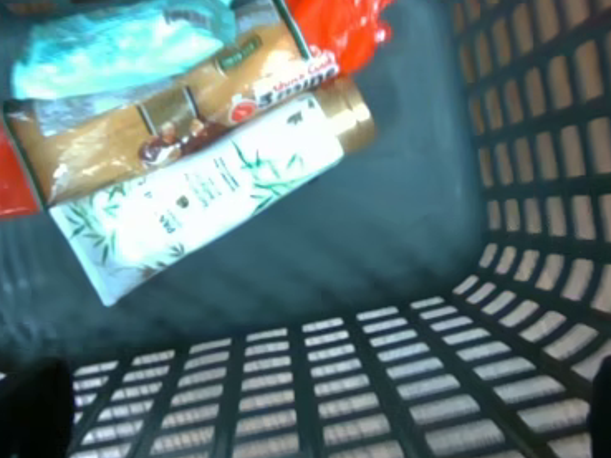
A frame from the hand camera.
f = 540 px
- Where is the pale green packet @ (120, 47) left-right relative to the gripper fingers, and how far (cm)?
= left: 11.8
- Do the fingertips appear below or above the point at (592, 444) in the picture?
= above
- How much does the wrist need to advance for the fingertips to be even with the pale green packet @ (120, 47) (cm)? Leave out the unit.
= 24.7
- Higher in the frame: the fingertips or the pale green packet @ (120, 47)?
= the pale green packet @ (120, 47)
